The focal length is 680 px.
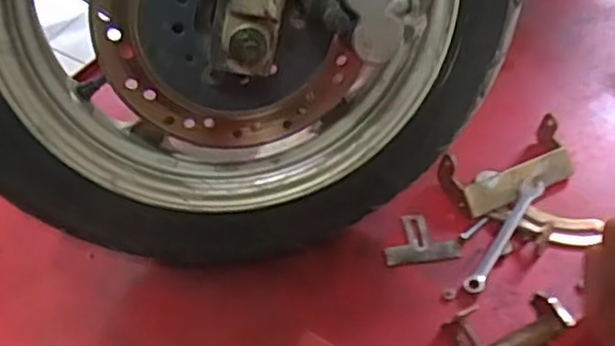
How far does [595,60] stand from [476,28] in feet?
1.226

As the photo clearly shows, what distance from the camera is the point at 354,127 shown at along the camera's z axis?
551 millimetres

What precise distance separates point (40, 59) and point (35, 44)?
0.037 ft

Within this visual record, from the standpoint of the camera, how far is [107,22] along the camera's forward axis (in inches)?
16.95

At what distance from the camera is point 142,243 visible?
541 mm

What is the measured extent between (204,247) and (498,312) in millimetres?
260

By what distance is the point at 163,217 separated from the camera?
53.5 cm

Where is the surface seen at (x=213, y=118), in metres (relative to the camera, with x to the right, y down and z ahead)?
(-0.066, -0.038, 0.477)

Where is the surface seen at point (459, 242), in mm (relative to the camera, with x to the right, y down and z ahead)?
(143, 65, 632)

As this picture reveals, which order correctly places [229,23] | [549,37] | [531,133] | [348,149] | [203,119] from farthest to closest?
1. [549,37]
2. [531,133]
3. [348,149]
4. [203,119]
5. [229,23]

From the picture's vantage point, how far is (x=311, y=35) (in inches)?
17.88

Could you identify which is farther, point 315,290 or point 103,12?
point 315,290

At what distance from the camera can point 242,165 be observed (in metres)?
0.559

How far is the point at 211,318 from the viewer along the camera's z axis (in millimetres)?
574

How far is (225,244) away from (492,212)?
263 millimetres

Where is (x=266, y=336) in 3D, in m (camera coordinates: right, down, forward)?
(-0.034, 0.135, 0.562)

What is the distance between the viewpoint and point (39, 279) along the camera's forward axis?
1.959 ft

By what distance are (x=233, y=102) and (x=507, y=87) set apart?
0.401 metres

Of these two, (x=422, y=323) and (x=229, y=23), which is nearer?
(x=229, y=23)

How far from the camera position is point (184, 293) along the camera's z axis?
59.0 cm

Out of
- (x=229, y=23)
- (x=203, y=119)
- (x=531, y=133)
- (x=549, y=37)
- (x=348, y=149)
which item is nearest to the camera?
(x=229, y=23)

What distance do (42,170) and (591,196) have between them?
0.516 metres

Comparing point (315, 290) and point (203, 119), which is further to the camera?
point (315, 290)
